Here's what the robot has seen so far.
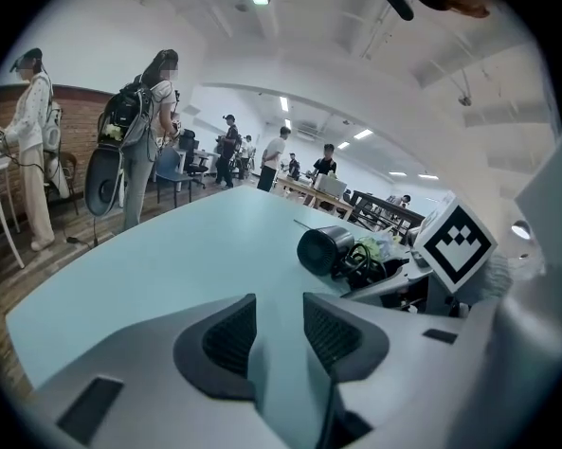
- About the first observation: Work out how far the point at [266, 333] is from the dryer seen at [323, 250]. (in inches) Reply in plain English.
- They're about 5.6 inches apart.
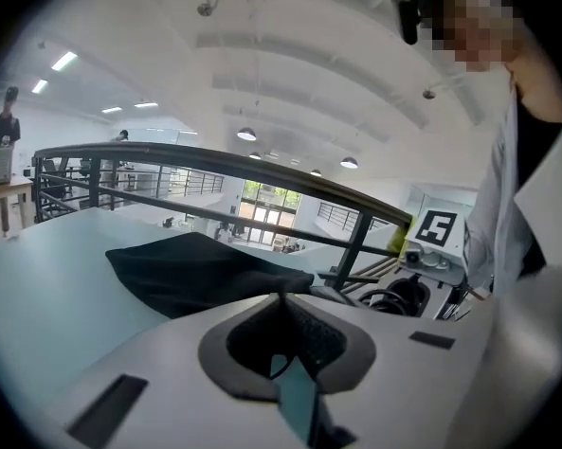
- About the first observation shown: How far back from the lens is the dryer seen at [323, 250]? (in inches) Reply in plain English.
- 8.6 inches from the camera.
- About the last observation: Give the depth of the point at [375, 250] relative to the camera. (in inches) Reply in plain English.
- Somewhere near 25.7 inches.
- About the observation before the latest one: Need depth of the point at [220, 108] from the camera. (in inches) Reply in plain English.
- 119.3 inches.
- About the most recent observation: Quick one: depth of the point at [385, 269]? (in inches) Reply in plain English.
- Maybe 98.2 inches.
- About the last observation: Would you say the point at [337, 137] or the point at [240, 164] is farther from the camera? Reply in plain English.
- Farther: the point at [337, 137]
